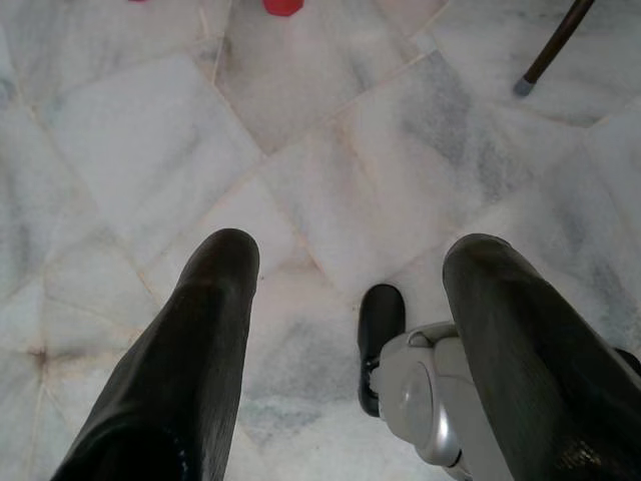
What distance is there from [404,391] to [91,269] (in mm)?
603

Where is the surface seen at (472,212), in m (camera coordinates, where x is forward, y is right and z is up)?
(0.643, 0.235, 0.044)

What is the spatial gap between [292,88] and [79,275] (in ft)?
1.58

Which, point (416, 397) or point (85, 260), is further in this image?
point (85, 260)

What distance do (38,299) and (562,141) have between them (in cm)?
90.7

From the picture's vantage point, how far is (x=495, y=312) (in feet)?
0.25

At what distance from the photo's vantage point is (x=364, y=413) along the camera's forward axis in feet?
2.04

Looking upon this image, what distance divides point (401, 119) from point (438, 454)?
53.2 centimetres

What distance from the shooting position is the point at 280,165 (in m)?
0.68

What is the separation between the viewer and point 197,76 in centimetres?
71.0

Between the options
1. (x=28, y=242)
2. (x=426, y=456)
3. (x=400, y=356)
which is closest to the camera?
(x=426, y=456)

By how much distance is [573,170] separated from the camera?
2.088 ft

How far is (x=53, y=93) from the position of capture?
0.74 metres

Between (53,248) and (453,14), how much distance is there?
79.1 centimetres

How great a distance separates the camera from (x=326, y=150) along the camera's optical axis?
26.53 inches

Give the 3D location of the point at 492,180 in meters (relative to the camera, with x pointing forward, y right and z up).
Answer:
(0.646, 0.269, 0.095)

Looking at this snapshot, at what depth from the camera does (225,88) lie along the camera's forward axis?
70.2 centimetres

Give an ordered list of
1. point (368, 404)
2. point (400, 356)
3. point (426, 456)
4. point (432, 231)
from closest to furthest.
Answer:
point (426, 456) < point (400, 356) < point (368, 404) < point (432, 231)

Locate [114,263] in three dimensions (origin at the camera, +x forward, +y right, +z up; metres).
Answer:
(0.688, -0.353, -0.038)

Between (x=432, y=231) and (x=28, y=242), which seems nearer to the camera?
(x=432, y=231)

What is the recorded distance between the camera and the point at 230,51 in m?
0.71

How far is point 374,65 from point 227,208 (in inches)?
13.51

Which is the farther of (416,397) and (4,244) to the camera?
(4,244)
